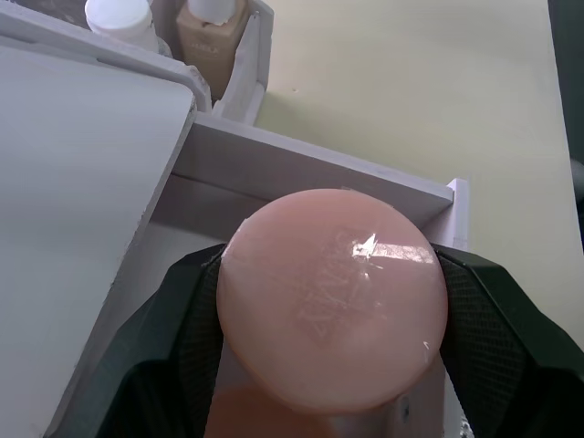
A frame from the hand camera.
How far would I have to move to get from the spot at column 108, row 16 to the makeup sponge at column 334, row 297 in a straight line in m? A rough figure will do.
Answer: 0.13 meters
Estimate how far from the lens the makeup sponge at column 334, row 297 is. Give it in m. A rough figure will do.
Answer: 0.08 meters
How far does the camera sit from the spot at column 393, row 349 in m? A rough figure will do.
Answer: 0.08 meters
